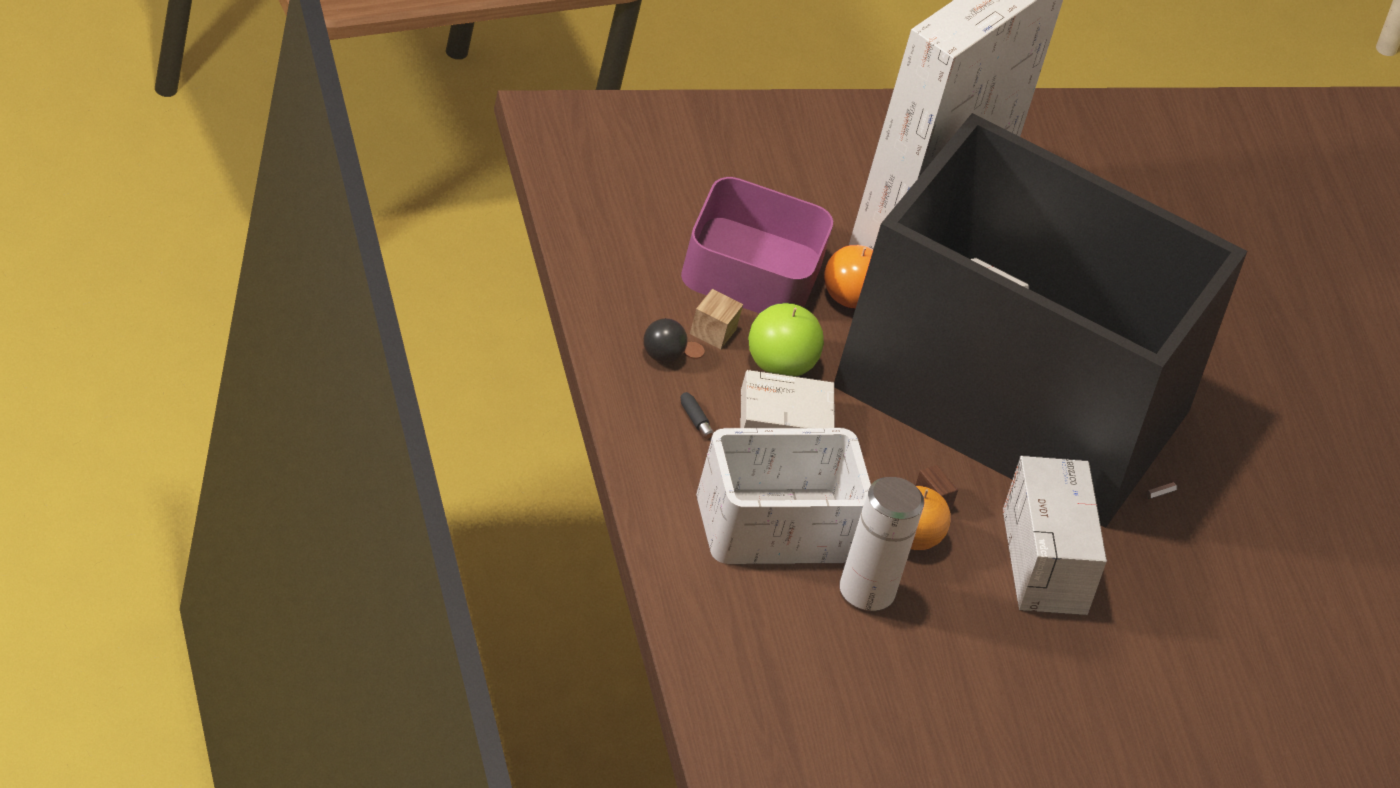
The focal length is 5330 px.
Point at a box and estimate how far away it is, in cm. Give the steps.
Pixel: (785, 402)
Edge pixels: (741, 399), (833, 399)
Apparent size = 833 - 741 = 92 px
Physical size: about 9.0 cm
Depth = focal length * physical size / apparent size = 5330 * 9.0 / 92 = 521.4 cm
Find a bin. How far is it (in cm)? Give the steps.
Pixel: (782, 495)
Edge pixels: (697, 496), (865, 496)
Apparent size = 865 - 697 = 168 px
Physical size: about 15.7 cm
Depth = focal length * physical size / apparent size = 5330 * 15.7 / 168 = 498.1 cm
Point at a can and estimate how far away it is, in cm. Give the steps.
Pixel: (881, 543)
Edge pixels: (854, 535), (908, 552)
Apparent size = sqrt((908 - 854)^2 + (552 - 535)^2) = 57 px
Physical size: about 5.2 cm
Depth = focal length * physical size / apparent size = 5330 * 5.2 / 57 = 486.2 cm
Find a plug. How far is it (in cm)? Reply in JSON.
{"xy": [696, 414], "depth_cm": 508.4}
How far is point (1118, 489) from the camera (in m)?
5.06
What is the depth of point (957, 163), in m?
5.14
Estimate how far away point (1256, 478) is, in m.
5.19
